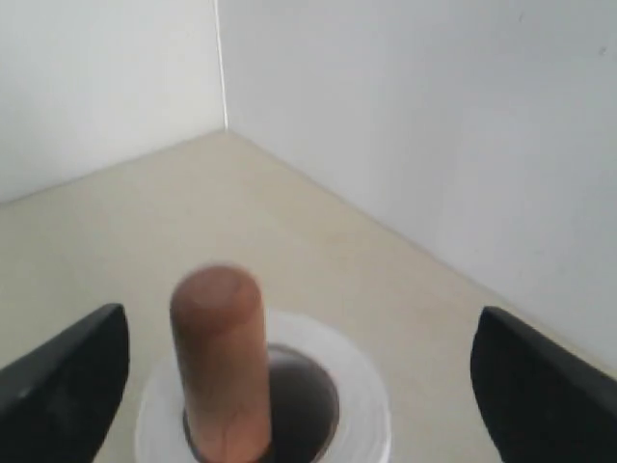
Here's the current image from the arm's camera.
- Distance from camera to pixel (473, 266): does it exceed 120 cm? True or false?
- false
- Along the viewing direction, how far away is pixel (612, 177)? Tell me briefly.
- Somewhere near 40.6 cm.
- What's the camera's distance to pixel (24, 186)? Tell me briefly.
- Its depth is about 67.6 cm.
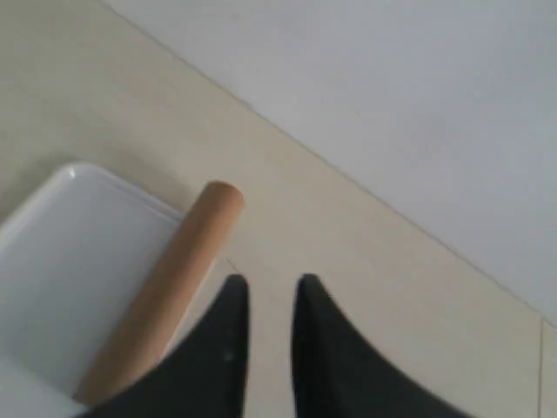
- Distance from camera to pixel (478, 194): does it exceed 70 cm? True or false?
- false
- Along the viewing direction, how far away is pixel (292, 171)? Tell me briefly.
- Somewhere near 62.3 cm.
- What's the camera's distance to pixel (421, 20)? Tell me briefly.
- Its depth is about 44.9 cm.
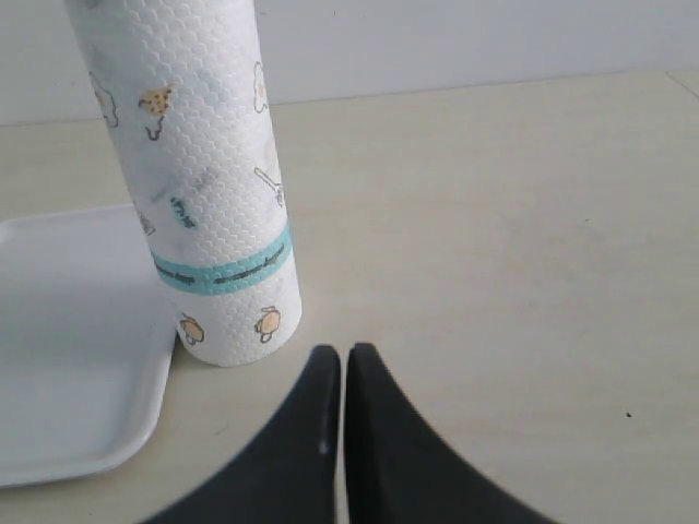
- Distance from camera to pixel (500, 156): does it exceed 30 cm? True or false?
- true
- Along the viewing direction, how far away is pixel (327, 237)? Tell me briefly.
- Somewhere near 43.9 cm.
- What's the camera's distance to pixel (613, 214)? Tell me briefly.
- Its depth is about 42.5 cm.
